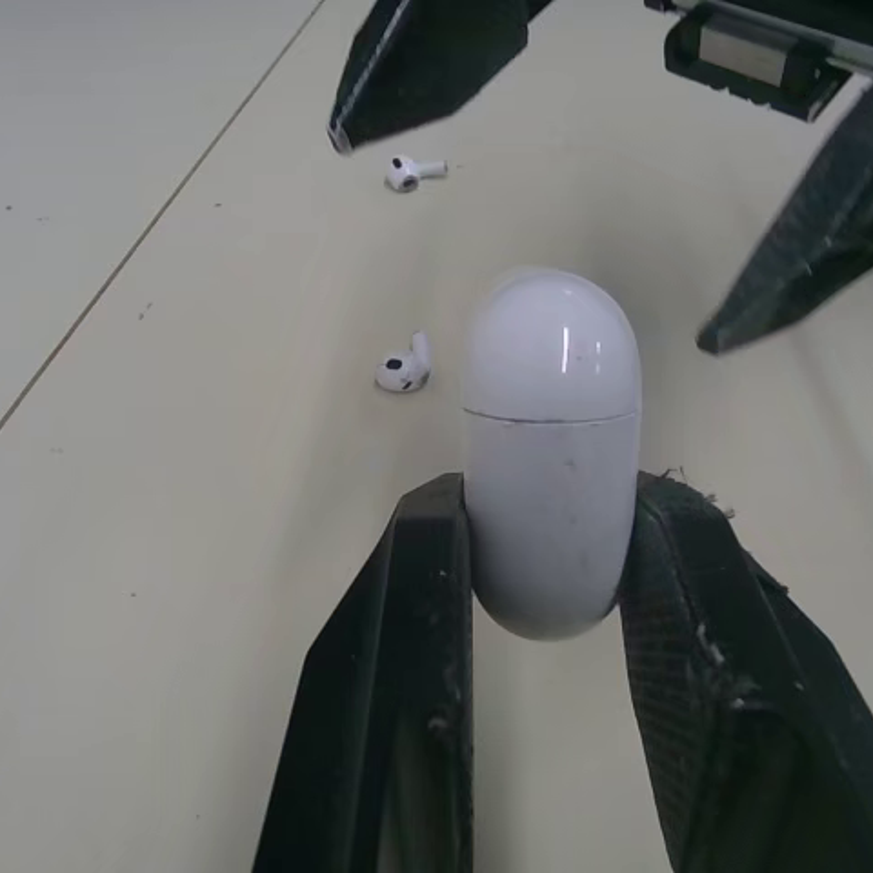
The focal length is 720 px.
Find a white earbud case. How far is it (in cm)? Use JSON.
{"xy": [551, 455], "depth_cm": 7.4}
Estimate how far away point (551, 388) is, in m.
0.07
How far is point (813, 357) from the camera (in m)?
0.27
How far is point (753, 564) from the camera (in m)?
0.07
